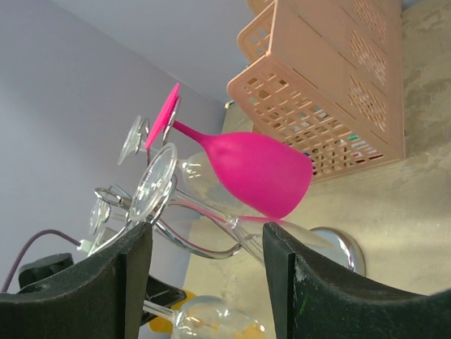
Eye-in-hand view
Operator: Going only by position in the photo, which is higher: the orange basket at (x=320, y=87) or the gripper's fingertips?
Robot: the orange basket at (x=320, y=87)
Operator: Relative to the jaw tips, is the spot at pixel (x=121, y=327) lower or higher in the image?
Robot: lower
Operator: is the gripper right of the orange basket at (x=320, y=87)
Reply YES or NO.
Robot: NO
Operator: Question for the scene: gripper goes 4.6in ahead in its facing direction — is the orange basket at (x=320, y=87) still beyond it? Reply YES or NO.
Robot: YES
